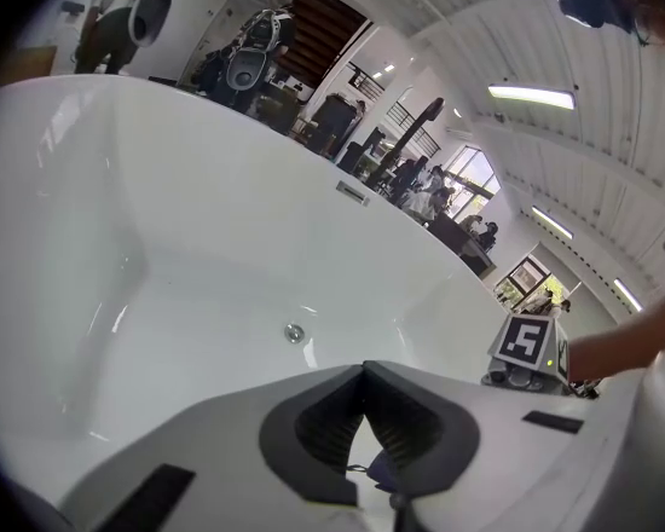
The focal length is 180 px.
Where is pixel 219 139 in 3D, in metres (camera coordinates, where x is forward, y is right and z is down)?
(0.347, -0.265, -0.289)

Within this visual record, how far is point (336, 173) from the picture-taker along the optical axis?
44.1 centimetres

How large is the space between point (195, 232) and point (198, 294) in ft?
0.581

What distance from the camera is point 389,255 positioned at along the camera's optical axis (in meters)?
0.610

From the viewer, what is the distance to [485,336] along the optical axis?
54.5 cm

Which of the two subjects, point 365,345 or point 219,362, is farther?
point 365,345

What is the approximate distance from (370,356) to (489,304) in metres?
0.521

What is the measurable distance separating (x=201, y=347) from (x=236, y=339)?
0.321 ft

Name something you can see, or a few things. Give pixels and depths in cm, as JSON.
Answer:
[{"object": "drain", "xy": [295, 331], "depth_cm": 58.6}]

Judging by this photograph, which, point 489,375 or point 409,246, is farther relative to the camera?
point 409,246

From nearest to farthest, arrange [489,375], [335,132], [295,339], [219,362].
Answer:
[489,375] → [219,362] → [295,339] → [335,132]

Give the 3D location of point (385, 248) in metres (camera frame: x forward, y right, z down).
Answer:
(0.591, 0.174, -0.060)

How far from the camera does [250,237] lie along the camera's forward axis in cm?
49.8

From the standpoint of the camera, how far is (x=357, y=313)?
0.746 meters

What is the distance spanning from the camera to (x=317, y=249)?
55.5 centimetres

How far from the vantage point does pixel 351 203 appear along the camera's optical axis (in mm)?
491

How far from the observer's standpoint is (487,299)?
56.5 centimetres

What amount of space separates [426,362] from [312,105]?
3.059 m
